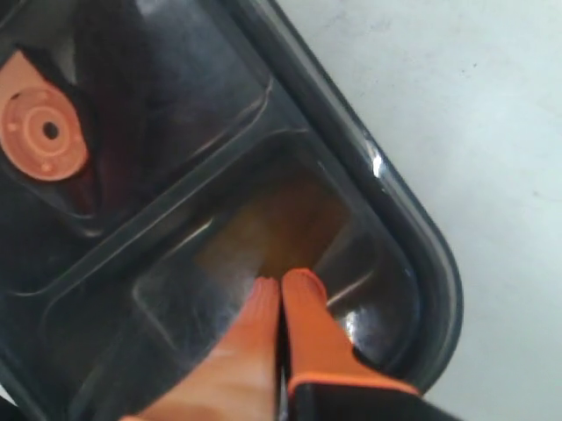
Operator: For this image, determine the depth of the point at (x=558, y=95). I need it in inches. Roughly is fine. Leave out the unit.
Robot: 6
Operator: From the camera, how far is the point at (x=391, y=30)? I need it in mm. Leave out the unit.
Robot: 169
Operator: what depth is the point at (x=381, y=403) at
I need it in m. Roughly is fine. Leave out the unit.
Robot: 0.06
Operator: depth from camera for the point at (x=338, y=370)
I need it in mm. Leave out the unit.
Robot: 72
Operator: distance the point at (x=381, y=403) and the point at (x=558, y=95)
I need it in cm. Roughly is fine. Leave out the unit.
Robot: 15
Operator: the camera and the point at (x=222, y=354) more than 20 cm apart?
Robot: no
